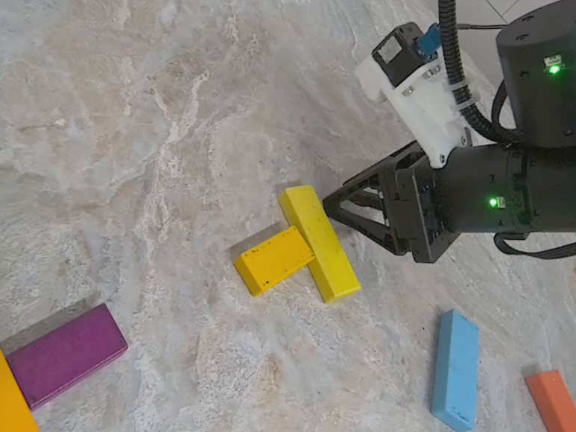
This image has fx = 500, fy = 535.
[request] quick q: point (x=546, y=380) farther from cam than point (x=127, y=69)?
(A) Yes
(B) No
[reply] (A) Yes
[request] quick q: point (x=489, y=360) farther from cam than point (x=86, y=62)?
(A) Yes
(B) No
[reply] (A) Yes
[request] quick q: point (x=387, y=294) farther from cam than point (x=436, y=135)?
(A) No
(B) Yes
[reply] (B) Yes
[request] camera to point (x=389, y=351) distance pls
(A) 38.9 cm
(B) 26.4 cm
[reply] (A) 38.9 cm
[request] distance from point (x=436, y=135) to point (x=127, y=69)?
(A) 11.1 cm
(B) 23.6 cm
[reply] (B) 23.6 cm
